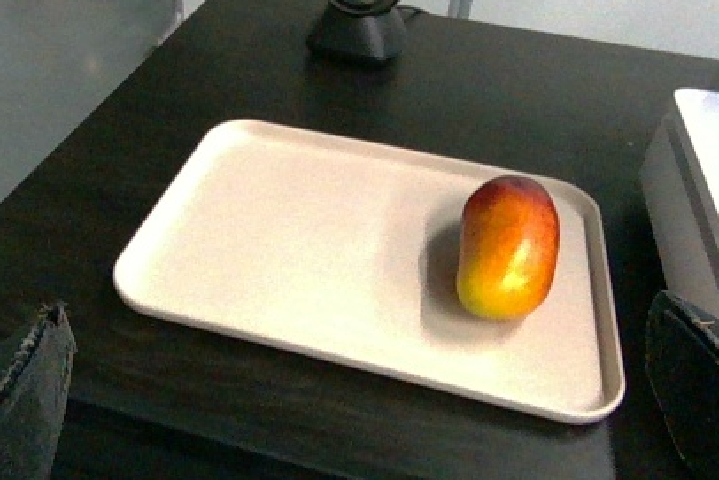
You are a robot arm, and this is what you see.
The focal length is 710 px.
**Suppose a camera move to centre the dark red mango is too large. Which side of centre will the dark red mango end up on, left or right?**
left

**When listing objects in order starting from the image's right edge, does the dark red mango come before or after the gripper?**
before

